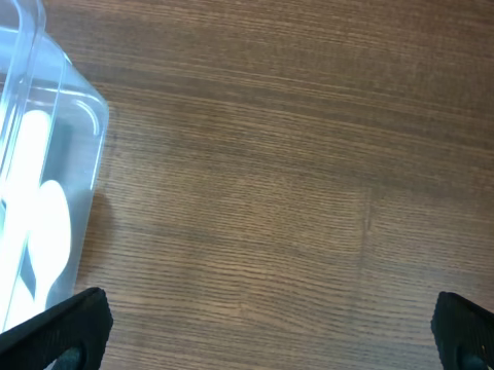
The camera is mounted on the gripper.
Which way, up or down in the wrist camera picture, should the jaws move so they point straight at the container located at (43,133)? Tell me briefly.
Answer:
Should be up.
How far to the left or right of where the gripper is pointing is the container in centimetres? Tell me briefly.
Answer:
Roughly 14.8 cm to the left for the container.
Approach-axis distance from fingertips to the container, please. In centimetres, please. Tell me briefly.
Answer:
Close to 13.7 cm.
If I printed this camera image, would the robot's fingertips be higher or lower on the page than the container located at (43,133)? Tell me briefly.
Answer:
The robot's fingertips are lower in the camera image.
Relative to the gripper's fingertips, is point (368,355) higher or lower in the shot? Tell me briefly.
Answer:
Point (368,355) is lower in the shot.
